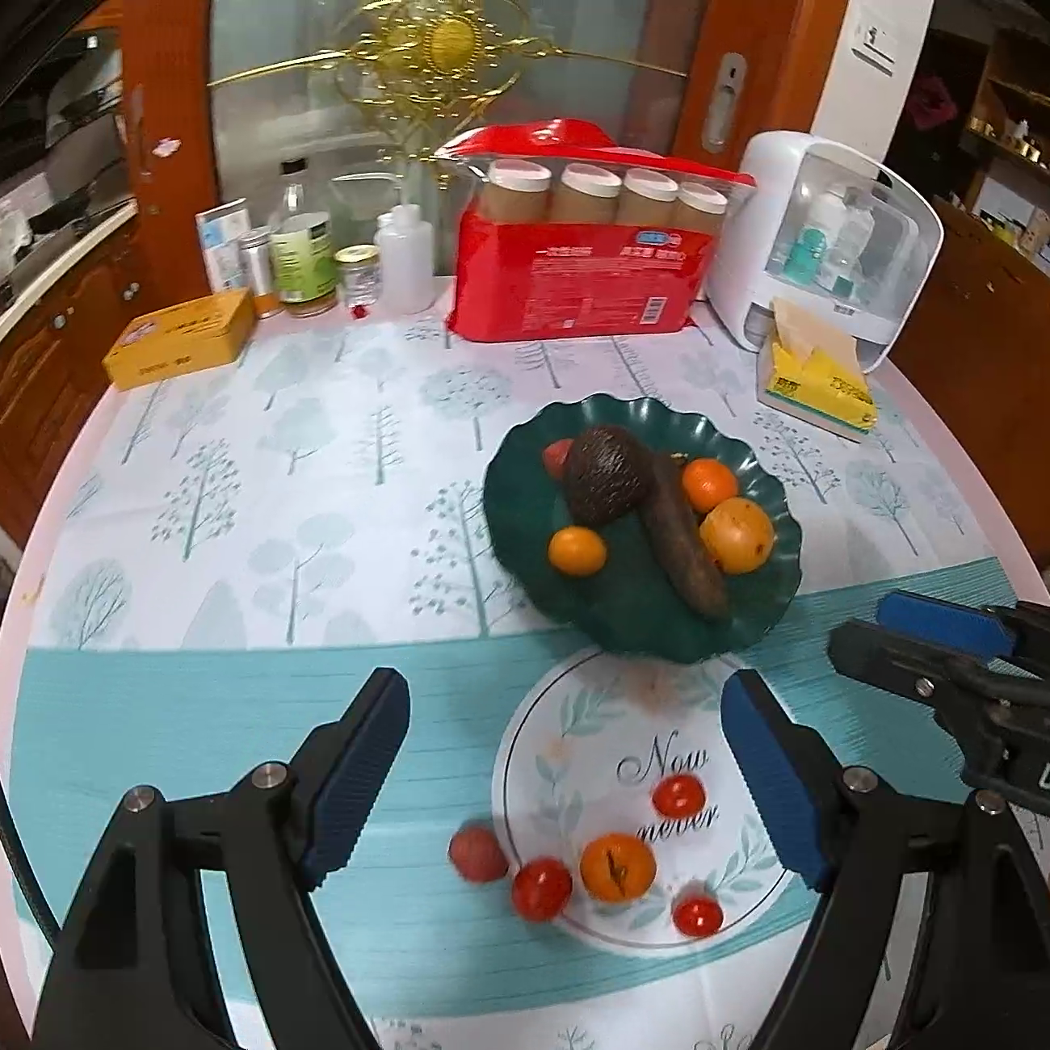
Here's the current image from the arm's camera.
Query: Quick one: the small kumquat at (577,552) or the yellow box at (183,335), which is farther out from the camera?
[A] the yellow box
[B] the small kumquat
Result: A
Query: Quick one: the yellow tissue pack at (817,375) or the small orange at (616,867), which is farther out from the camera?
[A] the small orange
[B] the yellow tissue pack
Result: B
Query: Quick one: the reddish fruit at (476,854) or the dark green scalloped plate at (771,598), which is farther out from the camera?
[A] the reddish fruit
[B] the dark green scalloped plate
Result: B
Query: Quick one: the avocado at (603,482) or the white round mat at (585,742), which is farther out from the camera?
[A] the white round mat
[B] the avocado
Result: B
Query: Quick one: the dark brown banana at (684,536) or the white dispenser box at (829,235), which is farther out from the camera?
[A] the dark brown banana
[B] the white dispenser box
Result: B
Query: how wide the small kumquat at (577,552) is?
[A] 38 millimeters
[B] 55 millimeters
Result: A
